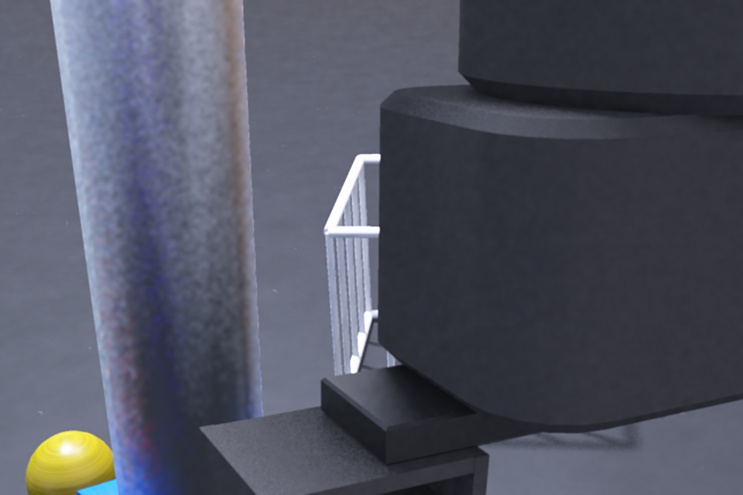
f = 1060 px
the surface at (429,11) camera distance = 270 centimeters
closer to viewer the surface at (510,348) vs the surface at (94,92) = the surface at (510,348)
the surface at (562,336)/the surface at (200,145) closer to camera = the surface at (562,336)
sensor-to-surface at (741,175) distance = 15 centimeters
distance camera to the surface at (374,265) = 122 centimeters
